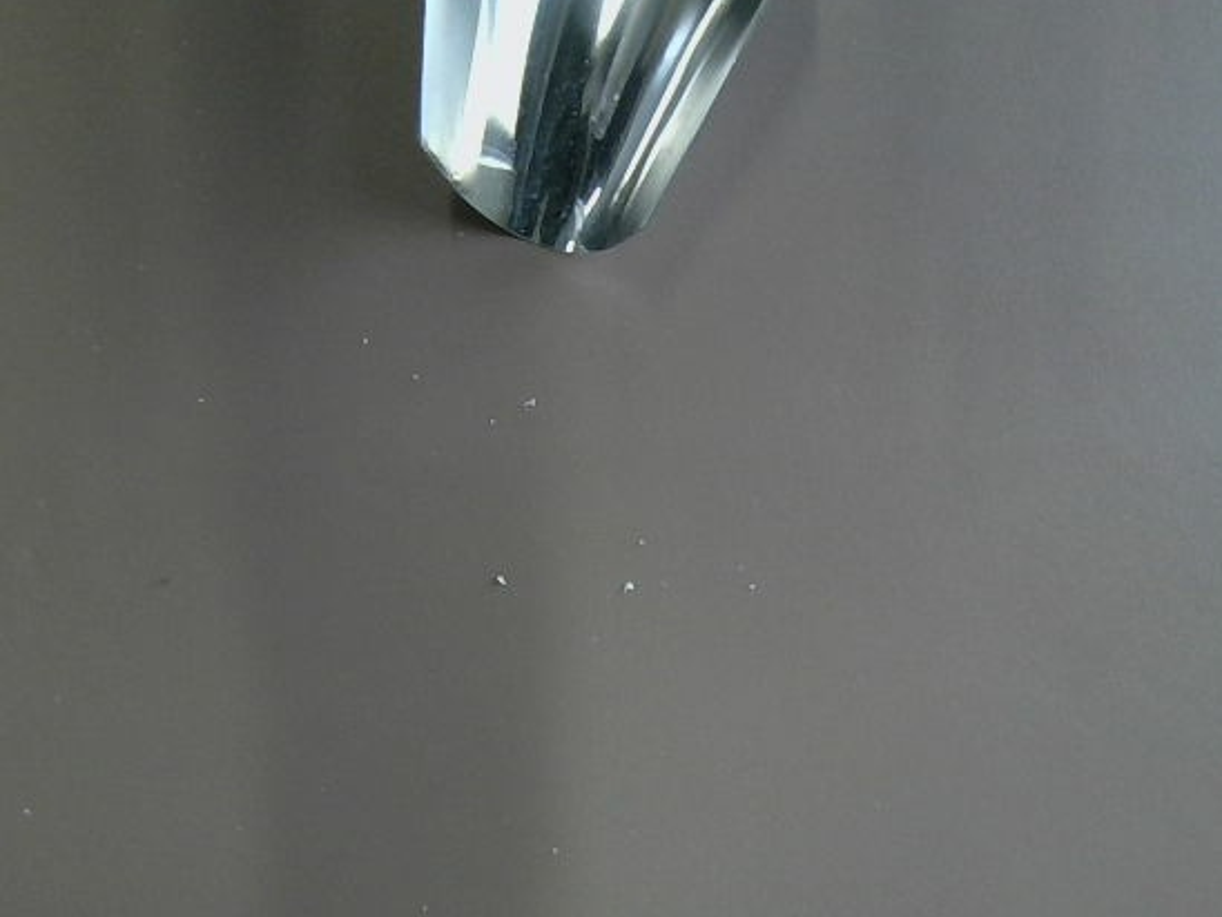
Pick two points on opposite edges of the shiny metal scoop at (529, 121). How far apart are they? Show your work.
Real size ≈ 7.6 cm
Edge pixels: (422, 121), (701, 121)
Size in pixels = 701 - 422 = 279 px
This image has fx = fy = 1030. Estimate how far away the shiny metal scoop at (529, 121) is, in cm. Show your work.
Depth = focal length × real size / size in pixels = 1030 × 7.6 / 279 = 28.1 cm
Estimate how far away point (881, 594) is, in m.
0.316
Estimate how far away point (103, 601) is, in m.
0.323
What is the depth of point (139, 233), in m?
0.312
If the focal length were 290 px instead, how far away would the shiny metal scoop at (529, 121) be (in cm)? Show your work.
Depth = focal length × real size / size in pixels = 290 × 7.6 / 279 = 7.9 cm
